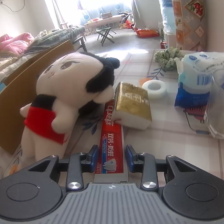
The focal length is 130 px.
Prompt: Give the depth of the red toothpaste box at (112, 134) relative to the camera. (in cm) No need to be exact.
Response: about 14 cm

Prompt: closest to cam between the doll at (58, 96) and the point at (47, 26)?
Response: the doll at (58, 96)

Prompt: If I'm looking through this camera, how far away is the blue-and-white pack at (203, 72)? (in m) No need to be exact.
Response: about 0.14 m

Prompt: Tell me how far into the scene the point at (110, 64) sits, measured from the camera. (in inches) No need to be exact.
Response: about 8 in

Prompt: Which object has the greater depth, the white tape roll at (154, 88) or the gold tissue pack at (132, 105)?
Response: the white tape roll

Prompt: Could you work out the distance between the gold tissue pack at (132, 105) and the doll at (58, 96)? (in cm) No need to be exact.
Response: about 10 cm

